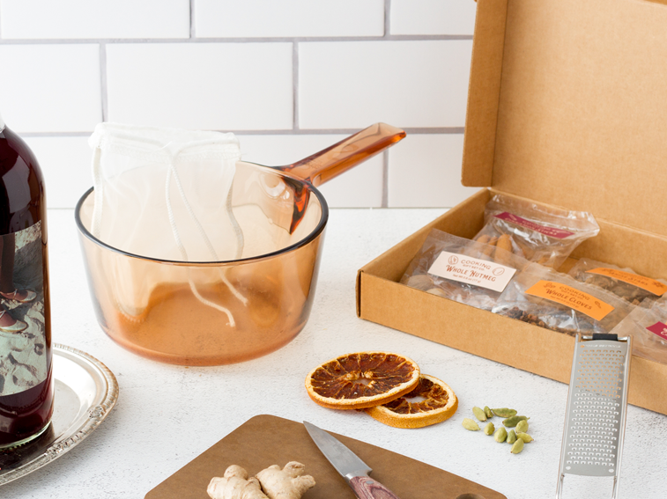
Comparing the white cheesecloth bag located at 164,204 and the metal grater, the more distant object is the white cheesecloth bag.
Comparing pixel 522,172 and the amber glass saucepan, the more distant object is pixel 522,172.
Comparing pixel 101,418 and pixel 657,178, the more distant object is pixel 657,178.
